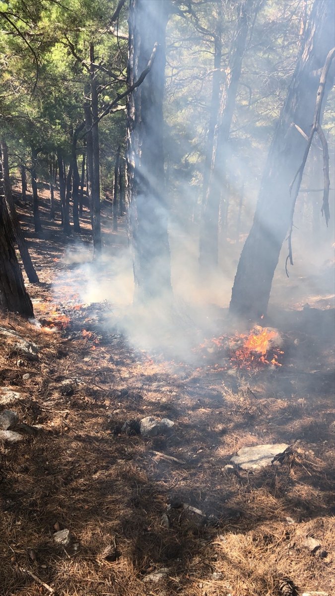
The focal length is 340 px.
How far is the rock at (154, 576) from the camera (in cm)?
237.1
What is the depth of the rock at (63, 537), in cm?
241.4
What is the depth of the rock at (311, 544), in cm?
271.1
